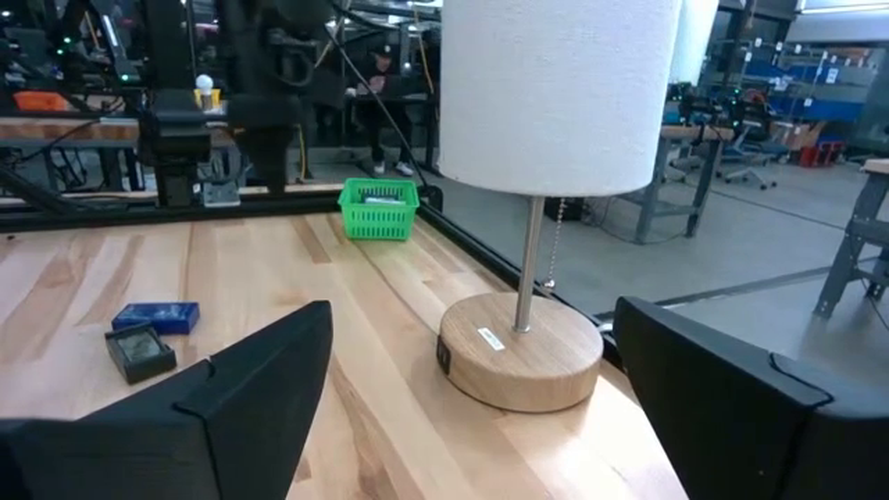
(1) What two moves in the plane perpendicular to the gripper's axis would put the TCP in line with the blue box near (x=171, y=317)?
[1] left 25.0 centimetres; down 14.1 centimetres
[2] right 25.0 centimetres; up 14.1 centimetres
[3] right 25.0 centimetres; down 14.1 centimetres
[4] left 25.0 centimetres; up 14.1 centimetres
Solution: [1]
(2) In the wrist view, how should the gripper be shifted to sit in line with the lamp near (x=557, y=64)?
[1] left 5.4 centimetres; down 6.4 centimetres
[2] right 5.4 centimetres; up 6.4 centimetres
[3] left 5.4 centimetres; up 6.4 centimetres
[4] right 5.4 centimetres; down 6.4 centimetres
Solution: [2]
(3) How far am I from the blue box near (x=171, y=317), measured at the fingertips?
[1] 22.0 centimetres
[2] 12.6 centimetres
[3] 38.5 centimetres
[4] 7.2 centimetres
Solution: [3]
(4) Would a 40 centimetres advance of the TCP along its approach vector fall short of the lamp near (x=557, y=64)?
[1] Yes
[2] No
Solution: [2]
